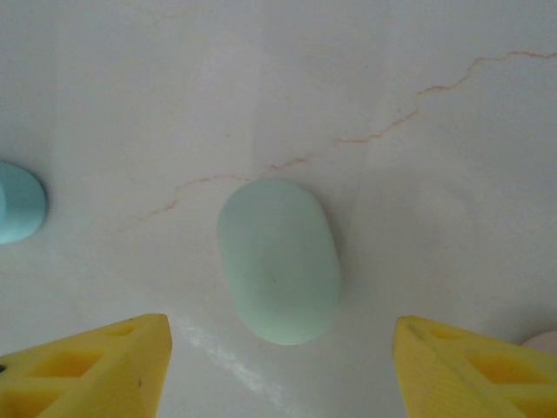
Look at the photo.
At full length, the mint case measures close to 5.8 centimetres.
The span of the mint case from edge to edge is 4.1 centimetres.
